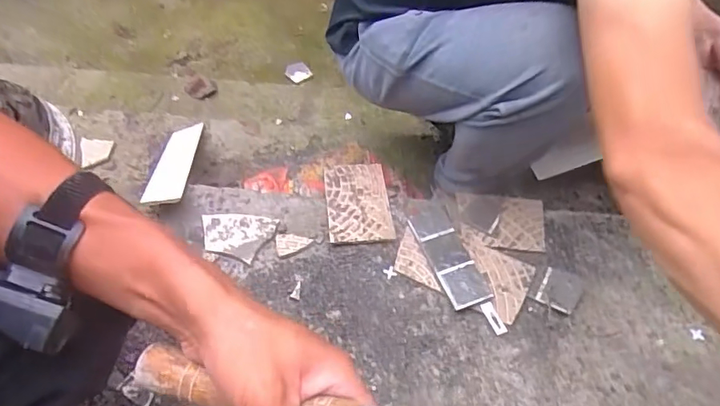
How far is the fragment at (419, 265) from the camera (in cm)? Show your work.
Opposite edges: (406, 226), (442, 292)
Actual size ≈ 10.9 cm
Size in the image = √((442 − 406)² + (292 − 226)²) = 75 px
Focal length ≈ 500 px
Distance from the camera = focal length × actual size / size in the image = 500 × 10.9 / 75 = 72.7 cm
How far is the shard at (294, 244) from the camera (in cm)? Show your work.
Opposite edges: (274, 240), (314, 240)
Actual size ≈ 5.8 cm
Size in the image = 314 − 274 = 40 px
Distance from the camera = focal length × actual size / size in the image = 500 × 5.8 / 40 = 72.5 cm
